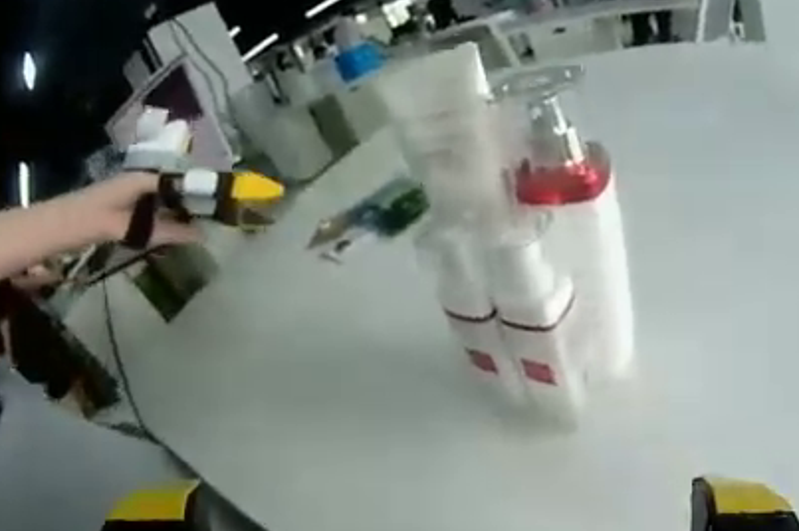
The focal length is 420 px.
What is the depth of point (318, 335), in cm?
37.8
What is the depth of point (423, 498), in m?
0.216
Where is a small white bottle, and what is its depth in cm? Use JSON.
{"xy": [536, 298], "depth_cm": 16.0}
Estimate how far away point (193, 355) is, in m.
0.459
